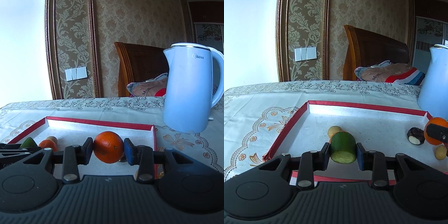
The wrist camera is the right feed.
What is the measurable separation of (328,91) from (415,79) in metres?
1.39

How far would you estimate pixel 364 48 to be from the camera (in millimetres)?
1142

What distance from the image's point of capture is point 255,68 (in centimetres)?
66.8

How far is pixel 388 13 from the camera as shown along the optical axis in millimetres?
1367

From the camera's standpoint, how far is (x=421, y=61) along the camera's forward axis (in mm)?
2744

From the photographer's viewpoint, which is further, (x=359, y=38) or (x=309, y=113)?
(x=359, y=38)

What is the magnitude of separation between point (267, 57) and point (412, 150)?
33.66 inches

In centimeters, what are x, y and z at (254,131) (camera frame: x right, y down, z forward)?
(-19.1, 4.5, 25.6)

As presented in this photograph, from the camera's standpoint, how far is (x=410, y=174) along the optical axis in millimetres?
59

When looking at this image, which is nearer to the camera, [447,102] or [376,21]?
[447,102]

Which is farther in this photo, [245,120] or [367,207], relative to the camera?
[245,120]

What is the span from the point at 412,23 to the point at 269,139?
3.30 meters

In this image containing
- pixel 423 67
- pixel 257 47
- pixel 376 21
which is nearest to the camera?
pixel 257 47

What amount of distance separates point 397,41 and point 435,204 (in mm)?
2303

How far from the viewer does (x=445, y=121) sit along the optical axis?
13.6cm

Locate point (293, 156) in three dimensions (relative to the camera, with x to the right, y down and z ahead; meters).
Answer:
(-0.075, 0.076, 0.206)

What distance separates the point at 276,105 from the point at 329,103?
174 millimetres

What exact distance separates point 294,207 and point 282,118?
28.8 centimetres

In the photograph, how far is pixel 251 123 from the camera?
28.2 cm

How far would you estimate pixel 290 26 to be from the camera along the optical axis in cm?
66.1

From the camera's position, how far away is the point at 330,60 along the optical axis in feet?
3.49

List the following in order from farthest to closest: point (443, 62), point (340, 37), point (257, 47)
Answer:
point (340, 37) > point (257, 47) > point (443, 62)

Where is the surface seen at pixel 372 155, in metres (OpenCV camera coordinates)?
(0.030, 0.036, 0.099)
